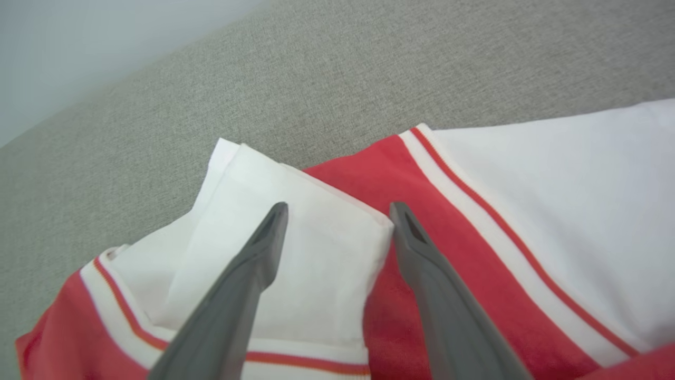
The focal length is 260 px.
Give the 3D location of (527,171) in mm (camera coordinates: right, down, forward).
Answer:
(83, -5, 110)

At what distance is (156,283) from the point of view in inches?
4.59

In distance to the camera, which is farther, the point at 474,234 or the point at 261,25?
the point at 261,25

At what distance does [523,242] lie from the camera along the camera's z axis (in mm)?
101

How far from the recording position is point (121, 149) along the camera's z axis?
0.573 ft

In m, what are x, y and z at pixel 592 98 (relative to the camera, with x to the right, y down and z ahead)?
(0.123, -0.040, 0.117)

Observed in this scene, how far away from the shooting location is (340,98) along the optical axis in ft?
0.476

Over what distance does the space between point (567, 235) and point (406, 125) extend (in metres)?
0.083

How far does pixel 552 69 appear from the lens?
125mm

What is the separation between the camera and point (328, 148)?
0.136m

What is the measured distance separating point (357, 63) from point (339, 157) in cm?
6.1

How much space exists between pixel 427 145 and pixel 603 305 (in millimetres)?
93

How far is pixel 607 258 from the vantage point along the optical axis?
97 mm

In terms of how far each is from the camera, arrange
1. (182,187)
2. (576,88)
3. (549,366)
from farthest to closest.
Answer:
(182,187) → (576,88) → (549,366)

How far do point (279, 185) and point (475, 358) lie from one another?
85 millimetres

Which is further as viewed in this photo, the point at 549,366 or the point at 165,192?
the point at 165,192

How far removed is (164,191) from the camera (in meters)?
0.153

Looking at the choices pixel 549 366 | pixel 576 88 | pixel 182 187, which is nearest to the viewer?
pixel 549 366

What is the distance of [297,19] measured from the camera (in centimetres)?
18.0

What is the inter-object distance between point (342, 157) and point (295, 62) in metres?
0.077

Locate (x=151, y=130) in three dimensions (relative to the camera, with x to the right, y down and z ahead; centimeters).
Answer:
(-12.6, -3.6, 17.3)

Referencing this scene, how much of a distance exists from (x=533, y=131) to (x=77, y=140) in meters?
0.303

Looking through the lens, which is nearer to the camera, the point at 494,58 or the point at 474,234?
the point at 474,234
